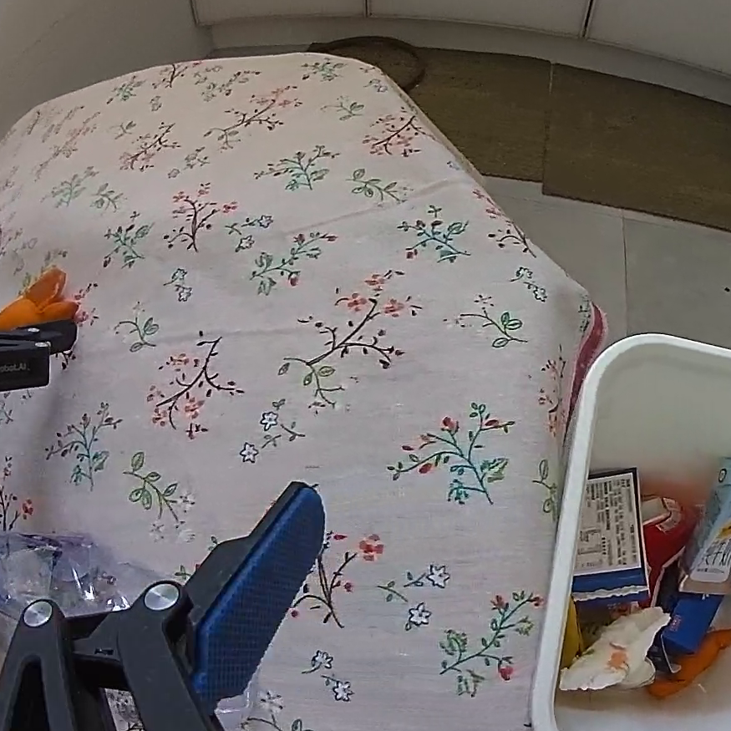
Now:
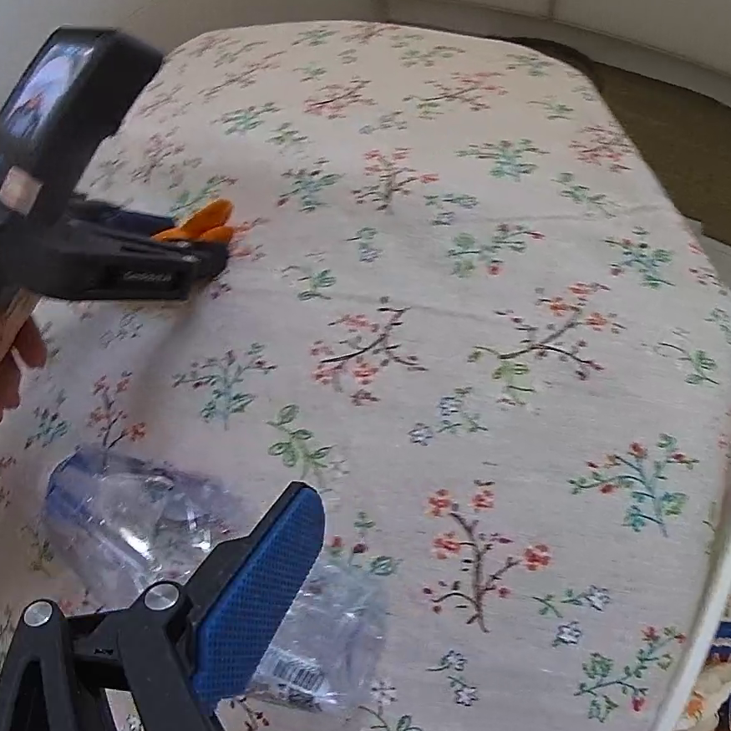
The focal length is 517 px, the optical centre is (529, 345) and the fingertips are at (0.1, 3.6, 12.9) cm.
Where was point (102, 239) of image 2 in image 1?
out of view
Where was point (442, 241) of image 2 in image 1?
[245, 264]
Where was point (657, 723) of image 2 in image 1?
[532, 689]
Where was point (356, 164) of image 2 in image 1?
[165, 210]
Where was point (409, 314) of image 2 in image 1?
[223, 342]
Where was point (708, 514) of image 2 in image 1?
[537, 473]
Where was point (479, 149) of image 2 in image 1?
[275, 166]
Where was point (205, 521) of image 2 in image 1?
[93, 575]
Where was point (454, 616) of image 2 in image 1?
[310, 617]
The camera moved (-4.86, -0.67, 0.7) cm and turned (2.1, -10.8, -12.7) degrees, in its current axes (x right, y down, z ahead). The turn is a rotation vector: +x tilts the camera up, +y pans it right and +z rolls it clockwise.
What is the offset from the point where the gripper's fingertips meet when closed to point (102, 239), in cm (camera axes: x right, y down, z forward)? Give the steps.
In image 1: out of view, so can't triangulate
Depth by eye ~ 15.2 cm
Right of the camera ~ -17.3 cm
Down from the camera ~ -4.3 cm
Offset = (right, down, depth) - fingertips = (-17.3, -4.3, 15.2) - (0.1, 3.6, 12.9) = (-17.4, -7.9, 2.3) cm
Is that point where the fingertips would close? no
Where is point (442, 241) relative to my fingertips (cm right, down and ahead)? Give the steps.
In image 1: (245, 264)
Lens distortion: too large to triangulate
Depth by eye ~ 27.3 cm
Right of the camera ~ -4.7 cm
Down from the camera ~ -5.6 cm
Offset = (right, down, depth) - fingertips = (-4.7, -5.6, 27.3) - (0.1, 3.6, 12.9) = (-4.8, -9.2, 14.4) cm
Is that point where the fingertips would close? no
